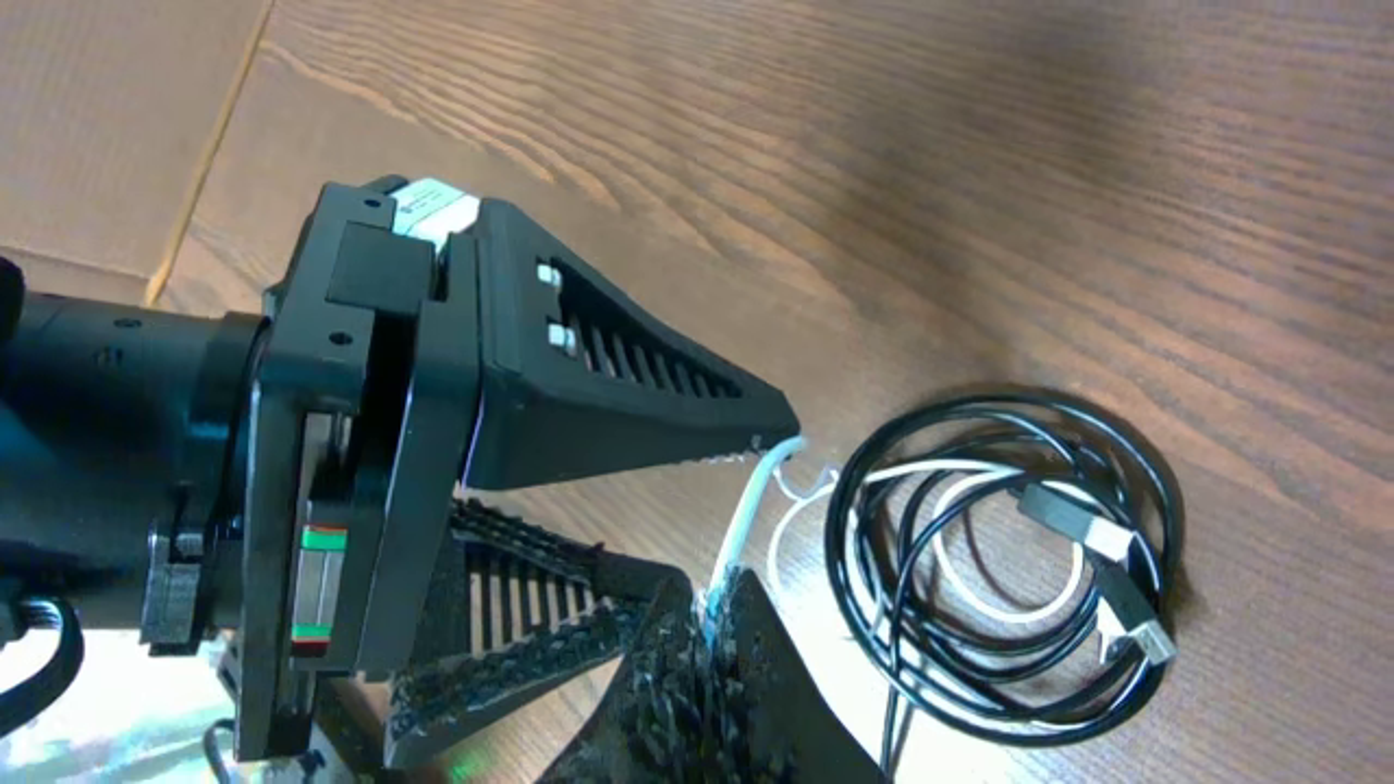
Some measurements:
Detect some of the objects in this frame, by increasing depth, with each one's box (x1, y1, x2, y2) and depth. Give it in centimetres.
- coiled black cable: [823, 392, 1183, 775]; 29.4 cm
- white cable: [767, 460, 1093, 629]; 29.7 cm

